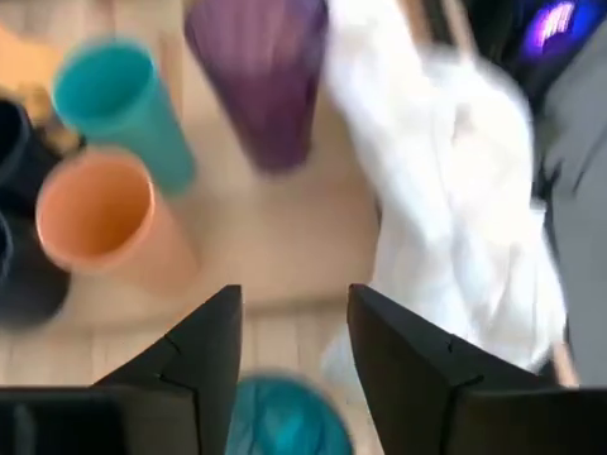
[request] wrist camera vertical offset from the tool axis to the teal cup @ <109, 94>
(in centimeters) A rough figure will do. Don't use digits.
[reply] up four centimetres
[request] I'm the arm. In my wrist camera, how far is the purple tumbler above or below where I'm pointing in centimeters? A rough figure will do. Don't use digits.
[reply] up six centimetres
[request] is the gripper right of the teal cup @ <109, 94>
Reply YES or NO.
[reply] YES
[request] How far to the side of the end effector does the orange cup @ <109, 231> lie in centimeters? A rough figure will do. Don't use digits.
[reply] left thirteen centimetres
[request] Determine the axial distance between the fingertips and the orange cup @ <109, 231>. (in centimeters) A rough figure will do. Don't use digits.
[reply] nineteen centimetres
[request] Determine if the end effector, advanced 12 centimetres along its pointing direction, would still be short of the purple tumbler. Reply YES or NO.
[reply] YES
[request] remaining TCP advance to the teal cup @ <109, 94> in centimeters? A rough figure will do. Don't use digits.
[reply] twenty-four centimetres
